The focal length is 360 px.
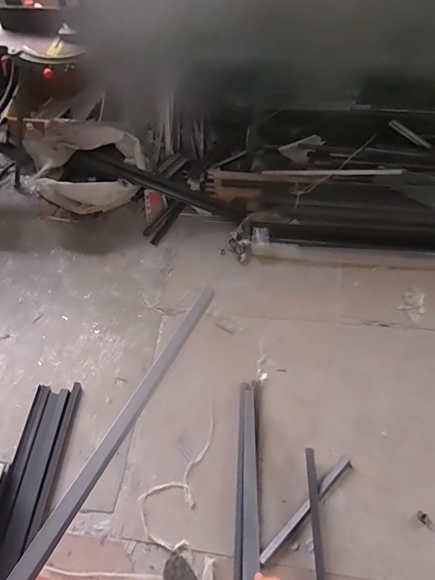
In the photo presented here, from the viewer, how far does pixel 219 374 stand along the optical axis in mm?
1427

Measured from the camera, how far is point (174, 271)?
5.522 ft

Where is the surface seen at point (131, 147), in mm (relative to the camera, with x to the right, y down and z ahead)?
(-404, -669, 1663)

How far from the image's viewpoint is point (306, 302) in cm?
164.0

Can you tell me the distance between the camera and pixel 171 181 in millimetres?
1817

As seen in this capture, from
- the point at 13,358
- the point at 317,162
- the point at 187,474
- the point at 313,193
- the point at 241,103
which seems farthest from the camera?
the point at 241,103

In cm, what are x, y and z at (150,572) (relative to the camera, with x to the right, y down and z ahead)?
(-21.4, 89.3, 116.4)

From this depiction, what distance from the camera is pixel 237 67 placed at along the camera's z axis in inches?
79.92

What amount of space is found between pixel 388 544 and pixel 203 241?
1339mm

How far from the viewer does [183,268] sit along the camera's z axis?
169.5cm

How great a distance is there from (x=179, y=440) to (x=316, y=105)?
1.864m

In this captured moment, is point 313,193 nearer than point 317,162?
Yes

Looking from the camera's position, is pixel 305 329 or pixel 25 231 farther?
pixel 25 231

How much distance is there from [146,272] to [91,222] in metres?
0.438

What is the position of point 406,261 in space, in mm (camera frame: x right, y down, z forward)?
(891, -136, 1758)

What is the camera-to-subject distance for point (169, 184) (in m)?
1.818

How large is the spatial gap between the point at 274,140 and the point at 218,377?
1415 millimetres

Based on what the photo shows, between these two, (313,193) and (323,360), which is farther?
(313,193)

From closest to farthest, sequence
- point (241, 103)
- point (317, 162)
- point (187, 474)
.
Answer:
point (187, 474) < point (317, 162) < point (241, 103)

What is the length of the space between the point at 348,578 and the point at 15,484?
44.18 inches

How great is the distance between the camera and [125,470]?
129.4 centimetres

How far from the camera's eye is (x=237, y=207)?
1.821 metres

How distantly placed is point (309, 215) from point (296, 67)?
881 millimetres
